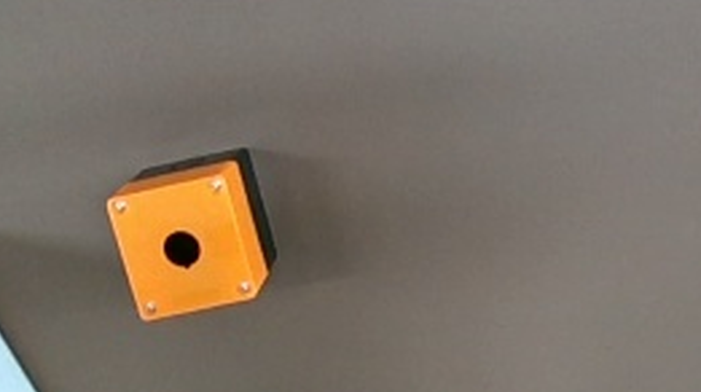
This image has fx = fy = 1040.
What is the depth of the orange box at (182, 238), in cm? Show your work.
Physical size ≈ 8.6 cm
Endpoints: (121, 254), (266, 217)
Size in pixels = √((266 − 121)² + (254 − 217)²) = 150 px
Distance = focal length × physical size / size in pixels = 1040 × 8.6 / 150 = 59.6 cm
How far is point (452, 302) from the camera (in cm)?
67.7
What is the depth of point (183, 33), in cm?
64.7
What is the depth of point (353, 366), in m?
0.685
